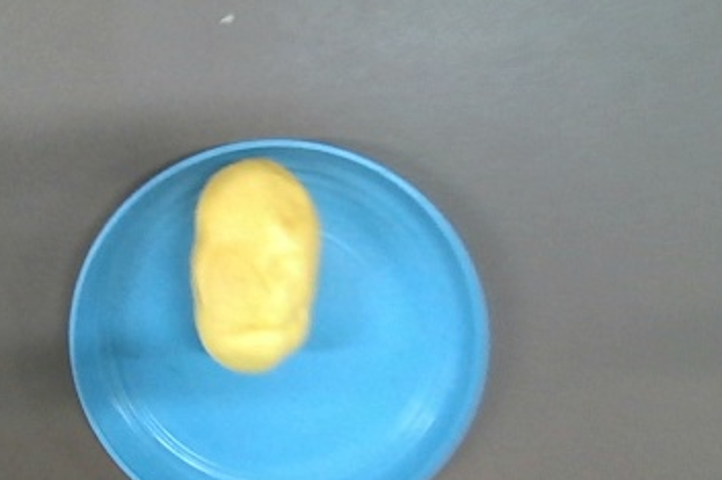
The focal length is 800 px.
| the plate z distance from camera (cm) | 41.2 |
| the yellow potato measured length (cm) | 9.3 |
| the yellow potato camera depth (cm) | 33.3 |
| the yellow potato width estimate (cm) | 5.4 |
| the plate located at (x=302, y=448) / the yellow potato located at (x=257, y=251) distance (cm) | 12.3 |
